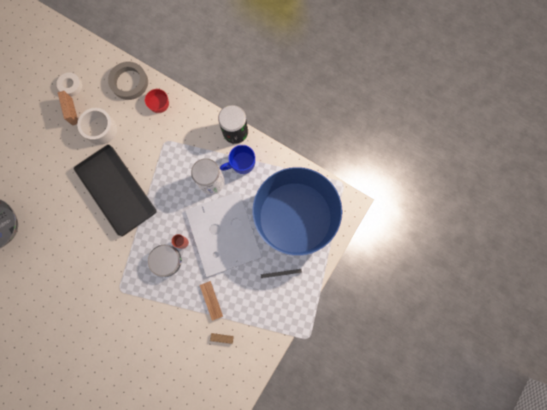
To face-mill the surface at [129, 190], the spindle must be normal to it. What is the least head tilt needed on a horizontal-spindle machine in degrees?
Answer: 90 deg.
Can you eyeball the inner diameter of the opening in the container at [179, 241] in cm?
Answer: 3.3 cm.
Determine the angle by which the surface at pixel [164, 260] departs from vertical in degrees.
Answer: 90 deg.
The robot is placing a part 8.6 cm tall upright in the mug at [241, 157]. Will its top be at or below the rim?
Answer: No.
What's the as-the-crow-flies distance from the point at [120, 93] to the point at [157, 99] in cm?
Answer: 10.6 cm.
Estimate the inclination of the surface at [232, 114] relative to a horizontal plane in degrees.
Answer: 0 deg.
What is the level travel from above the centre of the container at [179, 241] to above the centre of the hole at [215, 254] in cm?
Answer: 10.0 cm.
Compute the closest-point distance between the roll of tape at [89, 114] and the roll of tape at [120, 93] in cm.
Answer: 6.3 cm.
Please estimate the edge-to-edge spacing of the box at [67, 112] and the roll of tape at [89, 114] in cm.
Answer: 2.1 cm.
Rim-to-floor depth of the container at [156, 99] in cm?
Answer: 2.6 cm.
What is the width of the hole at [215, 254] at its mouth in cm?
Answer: 1.7 cm.
